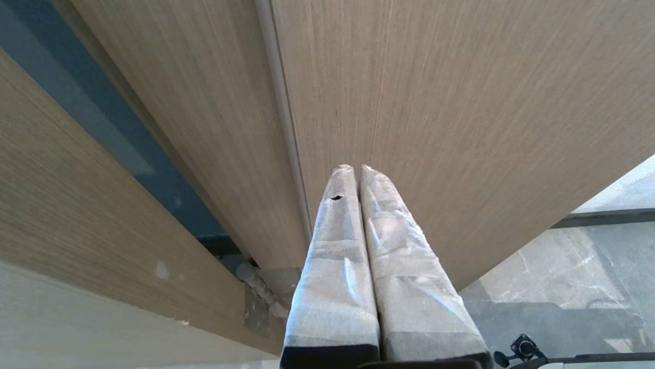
- Is the spot at <615, 332> less than 100 cm from the camera?
1. Yes
2. No
- 1. Yes
- Who is nearer to the camera, the wooden panel @ <475, 97> or the spot at <421, 6>?
1. the spot at <421, 6>
2. the wooden panel @ <475, 97>
- 1. the spot at <421, 6>
- Estimate depth: the spot at <443, 8>.
1. 11 cm
2. 21 cm
- 1. 11 cm
- How long would a straight line from the wooden panel @ <475, 97> to the spot at <548, 208> be?
1. 16 cm
2. 8 cm
3. 4 cm
4. 2 cm
- 1. 16 cm
- Work out which of the spot at <162, 134> and the spot at <48, 211> is closer to the camera.
1. the spot at <162, 134>
2. the spot at <48, 211>
- 2. the spot at <48, 211>
